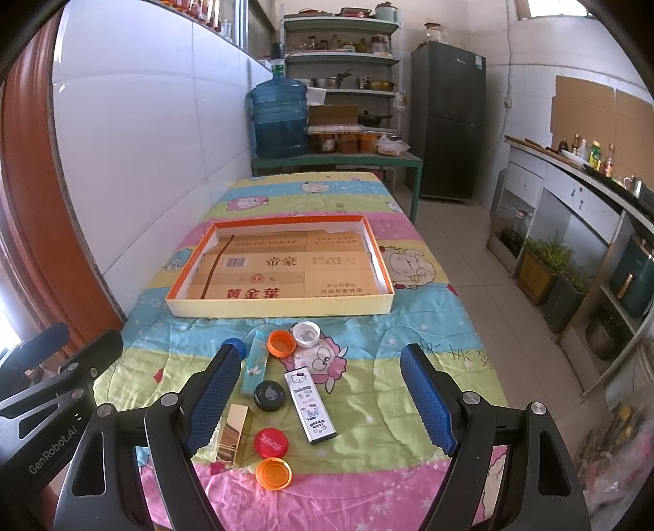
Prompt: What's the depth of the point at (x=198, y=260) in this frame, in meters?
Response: 0.394 meters

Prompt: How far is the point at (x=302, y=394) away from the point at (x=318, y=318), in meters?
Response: 0.107 meters

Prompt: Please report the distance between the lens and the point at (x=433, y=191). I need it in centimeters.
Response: 200.2 centimeters

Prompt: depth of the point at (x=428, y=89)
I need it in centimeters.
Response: 143.7 centimeters

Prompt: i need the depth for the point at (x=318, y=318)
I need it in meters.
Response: 0.308 meters

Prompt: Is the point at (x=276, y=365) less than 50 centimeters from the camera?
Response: yep

